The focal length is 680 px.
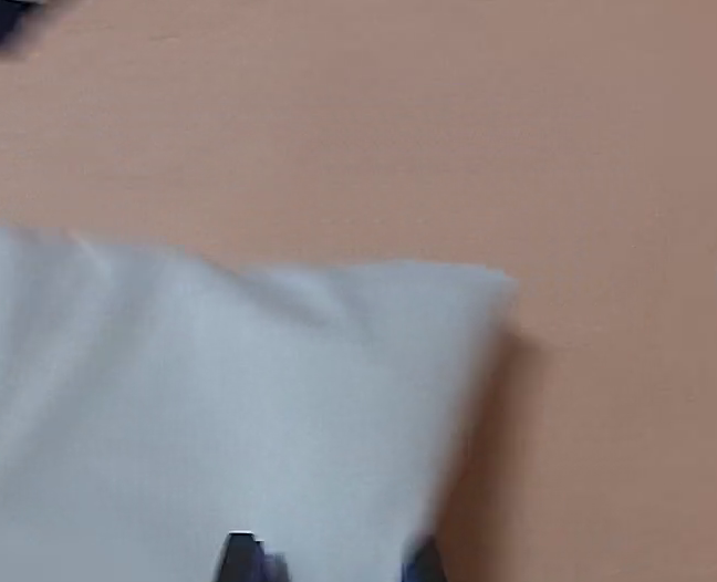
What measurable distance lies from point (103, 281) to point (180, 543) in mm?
83

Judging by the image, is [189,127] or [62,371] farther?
[189,127]

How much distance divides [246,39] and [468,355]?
0.24 meters

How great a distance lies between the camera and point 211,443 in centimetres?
15.2

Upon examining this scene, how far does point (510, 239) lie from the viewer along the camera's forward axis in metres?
0.22

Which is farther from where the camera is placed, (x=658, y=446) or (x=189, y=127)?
(x=189, y=127)

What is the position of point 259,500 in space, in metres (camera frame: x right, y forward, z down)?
(-0.021, 0.140, 0.044)

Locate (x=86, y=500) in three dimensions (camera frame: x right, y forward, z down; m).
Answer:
(-0.067, 0.153, 0.050)

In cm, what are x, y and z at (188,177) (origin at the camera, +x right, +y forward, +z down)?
(-6.9, 27.6, -4.8)

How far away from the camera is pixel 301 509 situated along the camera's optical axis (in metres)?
0.14

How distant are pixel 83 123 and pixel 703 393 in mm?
303

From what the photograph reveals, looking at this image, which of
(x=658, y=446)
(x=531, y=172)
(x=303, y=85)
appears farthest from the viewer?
(x=303, y=85)

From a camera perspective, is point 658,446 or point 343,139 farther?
point 343,139

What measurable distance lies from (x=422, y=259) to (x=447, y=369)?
77 mm

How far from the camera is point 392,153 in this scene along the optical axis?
253 millimetres

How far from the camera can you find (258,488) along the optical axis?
0.14 m

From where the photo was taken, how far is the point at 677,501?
16.0cm

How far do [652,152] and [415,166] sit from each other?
0.09m

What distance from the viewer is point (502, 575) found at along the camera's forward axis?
0.16 metres

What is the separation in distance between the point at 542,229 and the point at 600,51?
0.327 feet

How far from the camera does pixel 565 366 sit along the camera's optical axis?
190 mm

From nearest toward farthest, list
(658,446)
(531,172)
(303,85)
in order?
(658,446) → (531,172) → (303,85)

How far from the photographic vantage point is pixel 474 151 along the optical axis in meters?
0.24
